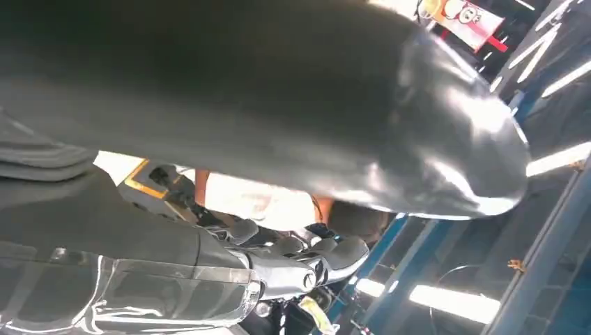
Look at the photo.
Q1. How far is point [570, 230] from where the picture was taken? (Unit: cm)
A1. 209.9 centimeters

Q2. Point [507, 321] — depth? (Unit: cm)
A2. 201.7 centimeters

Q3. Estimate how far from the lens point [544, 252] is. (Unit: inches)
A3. 82.0 inches

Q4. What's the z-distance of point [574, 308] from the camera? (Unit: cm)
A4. 171.2 centimeters

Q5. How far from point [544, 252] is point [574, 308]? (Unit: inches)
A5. 17.8 inches

